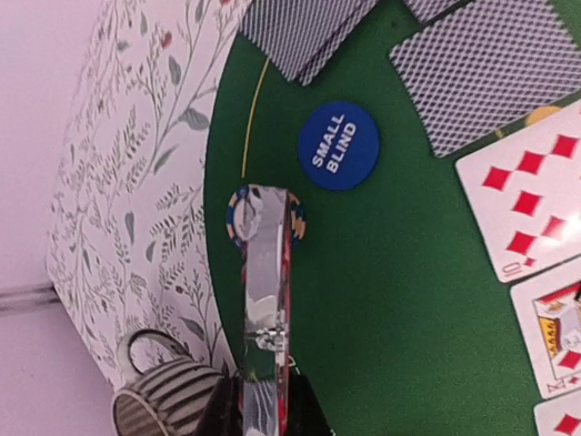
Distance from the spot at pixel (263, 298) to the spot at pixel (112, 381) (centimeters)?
about 42.1 cm

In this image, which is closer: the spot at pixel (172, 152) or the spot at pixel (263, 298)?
the spot at pixel (263, 298)

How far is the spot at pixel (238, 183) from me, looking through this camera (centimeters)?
about 24.6 cm

